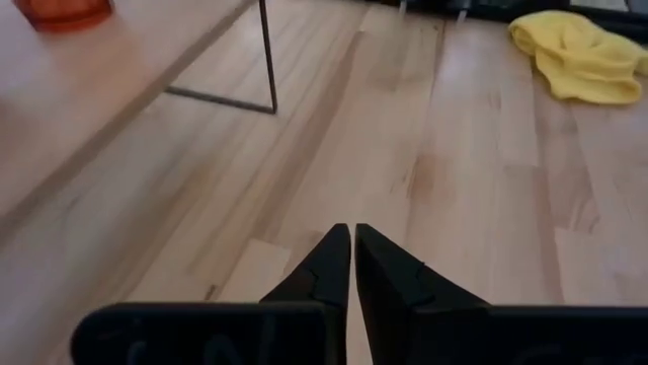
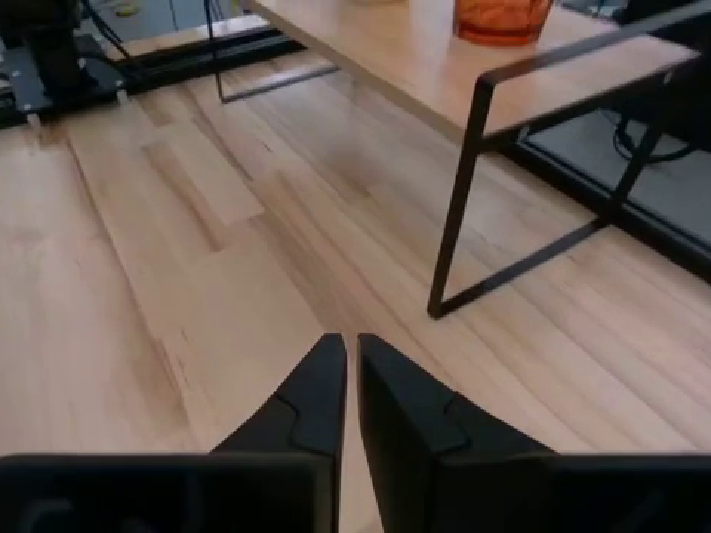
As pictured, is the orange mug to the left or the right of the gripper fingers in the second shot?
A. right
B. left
A

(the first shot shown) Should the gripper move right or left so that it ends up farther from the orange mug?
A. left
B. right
B

